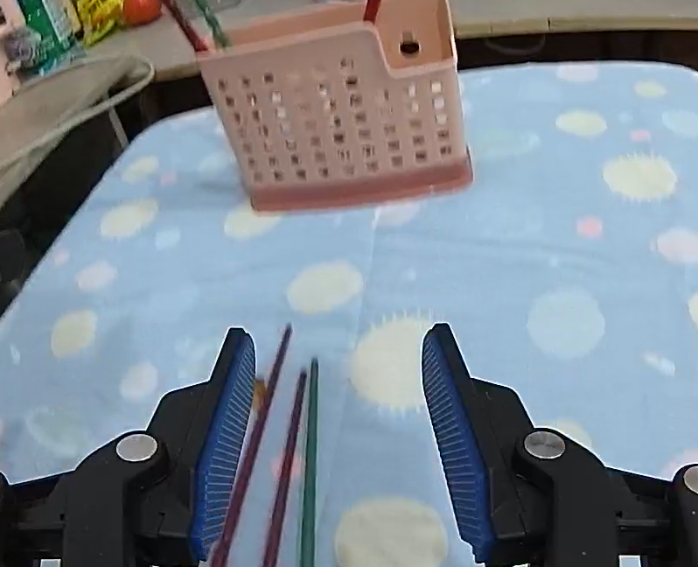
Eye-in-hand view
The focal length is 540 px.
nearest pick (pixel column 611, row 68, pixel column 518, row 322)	pixel column 518, row 322
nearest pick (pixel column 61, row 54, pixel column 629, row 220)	pixel column 629, row 220
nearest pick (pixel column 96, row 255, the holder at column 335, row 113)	the holder at column 335, row 113
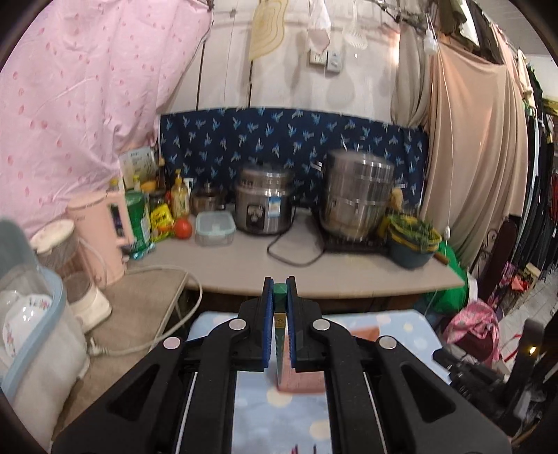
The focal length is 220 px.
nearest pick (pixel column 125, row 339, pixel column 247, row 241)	pixel column 125, row 339
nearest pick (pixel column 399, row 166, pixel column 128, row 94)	pixel column 128, row 94
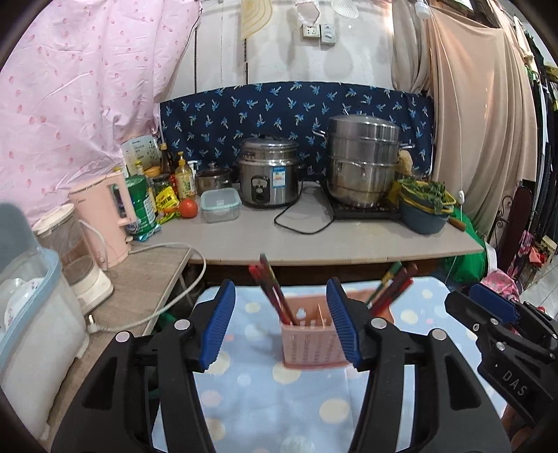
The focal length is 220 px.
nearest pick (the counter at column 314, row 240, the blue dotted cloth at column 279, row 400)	the blue dotted cloth
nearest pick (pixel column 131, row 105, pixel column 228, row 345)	pixel column 228, row 345
